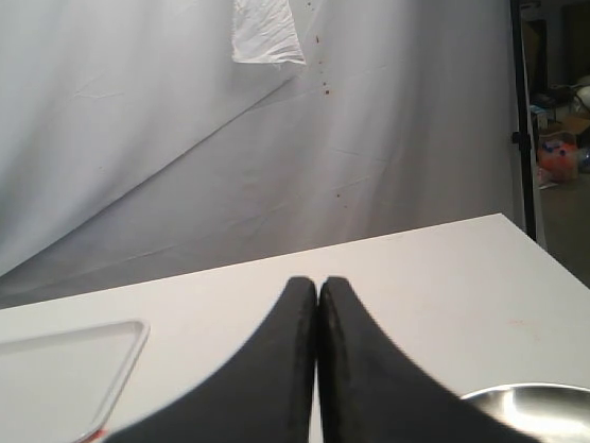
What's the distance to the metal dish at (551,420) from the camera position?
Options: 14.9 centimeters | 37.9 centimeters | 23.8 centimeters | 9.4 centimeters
37.9 centimeters
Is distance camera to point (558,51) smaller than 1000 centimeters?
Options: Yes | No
Yes
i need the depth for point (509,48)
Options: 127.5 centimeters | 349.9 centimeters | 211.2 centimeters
127.5 centimeters
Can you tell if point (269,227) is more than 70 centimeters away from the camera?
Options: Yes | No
Yes
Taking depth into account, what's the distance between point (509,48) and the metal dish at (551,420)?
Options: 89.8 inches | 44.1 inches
44.1 inches
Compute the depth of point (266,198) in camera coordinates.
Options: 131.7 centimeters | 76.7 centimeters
131.7 centimeters
